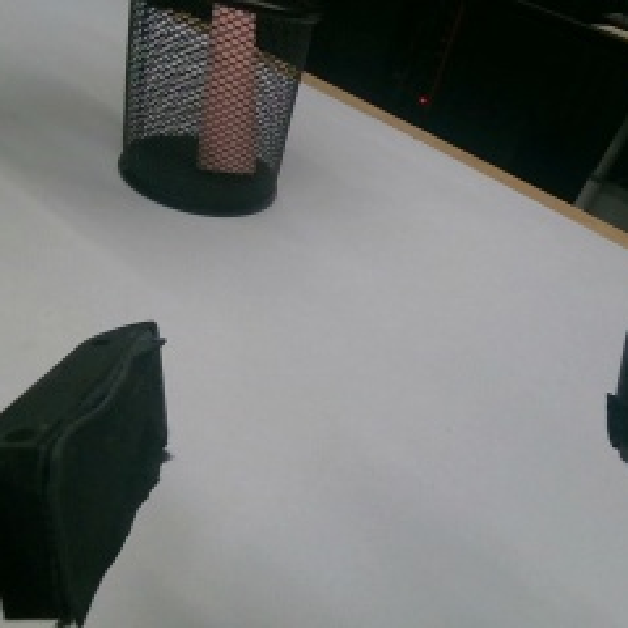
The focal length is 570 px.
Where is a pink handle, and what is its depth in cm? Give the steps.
Pixel: (234, 98)
Opposite edges: (205, 90), (255, 90)
Span in the image = 255 - 205 = 50 px
Actual span: about 2.2 cm
Depth = focal length * actual span / span in the image = 570 * 2.2 / 50 = 25.1 cm
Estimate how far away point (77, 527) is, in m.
0.07
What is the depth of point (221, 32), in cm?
23.3
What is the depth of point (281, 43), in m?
0.24
